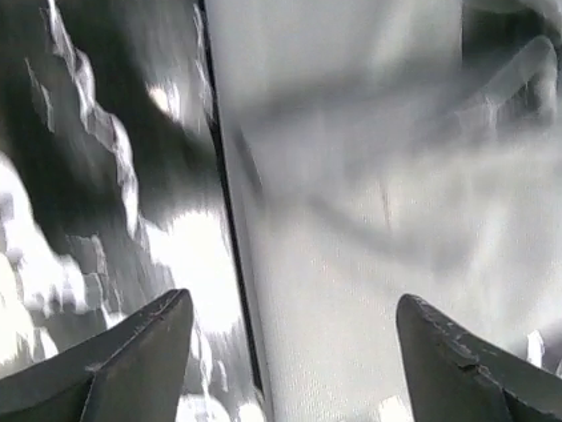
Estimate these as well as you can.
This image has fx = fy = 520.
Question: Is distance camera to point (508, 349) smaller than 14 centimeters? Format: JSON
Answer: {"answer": false}

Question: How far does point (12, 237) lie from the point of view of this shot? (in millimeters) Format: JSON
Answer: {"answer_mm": 166}

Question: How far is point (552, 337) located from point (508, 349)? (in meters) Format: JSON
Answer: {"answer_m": 0.038}

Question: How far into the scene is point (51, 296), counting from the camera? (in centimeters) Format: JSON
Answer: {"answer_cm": 17.6}

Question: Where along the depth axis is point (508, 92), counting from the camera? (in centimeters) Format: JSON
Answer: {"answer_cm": 23.3}

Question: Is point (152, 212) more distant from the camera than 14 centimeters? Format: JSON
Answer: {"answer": true}

